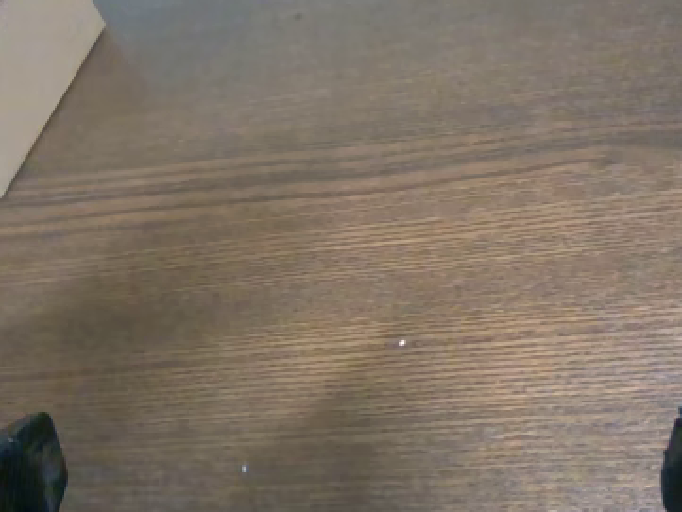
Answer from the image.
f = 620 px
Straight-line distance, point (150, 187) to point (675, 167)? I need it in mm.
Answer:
~228 mm
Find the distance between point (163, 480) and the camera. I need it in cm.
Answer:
~21.1 cm
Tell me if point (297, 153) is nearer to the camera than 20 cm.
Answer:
No
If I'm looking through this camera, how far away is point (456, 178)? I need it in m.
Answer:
~0.256 m
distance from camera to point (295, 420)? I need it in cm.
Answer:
~21.3 cm
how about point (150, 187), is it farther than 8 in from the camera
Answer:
Yes
